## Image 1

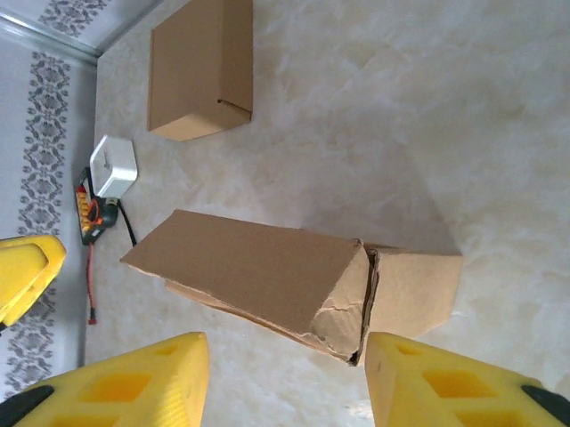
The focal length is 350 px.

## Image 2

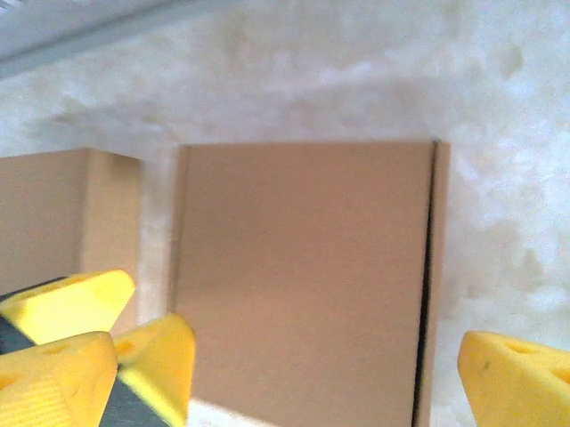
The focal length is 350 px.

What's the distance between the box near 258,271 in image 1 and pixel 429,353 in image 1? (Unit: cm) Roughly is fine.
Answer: around 9 centimetres
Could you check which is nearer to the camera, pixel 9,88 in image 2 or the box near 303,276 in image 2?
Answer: the box near 303,276 in image 2
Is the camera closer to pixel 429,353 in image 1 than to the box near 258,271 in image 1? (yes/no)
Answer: yes
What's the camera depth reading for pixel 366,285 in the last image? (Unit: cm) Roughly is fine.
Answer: around 17 centimetres
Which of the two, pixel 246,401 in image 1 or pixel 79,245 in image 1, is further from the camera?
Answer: pixel 79,245 in image 1
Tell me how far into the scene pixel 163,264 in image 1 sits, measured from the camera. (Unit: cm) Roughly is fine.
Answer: around 20 centimetres
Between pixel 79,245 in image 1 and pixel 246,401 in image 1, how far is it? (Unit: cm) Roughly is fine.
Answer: around 54 centimetres
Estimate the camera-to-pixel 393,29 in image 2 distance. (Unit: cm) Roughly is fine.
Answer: around 22 centimetres
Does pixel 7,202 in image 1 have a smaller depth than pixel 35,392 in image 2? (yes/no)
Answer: no
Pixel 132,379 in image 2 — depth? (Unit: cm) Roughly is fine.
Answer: around 10 centimetres
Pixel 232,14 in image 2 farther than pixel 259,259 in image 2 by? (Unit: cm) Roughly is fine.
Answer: around 8 centimetres
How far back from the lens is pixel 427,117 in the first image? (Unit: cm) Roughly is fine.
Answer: around 29 centimetres
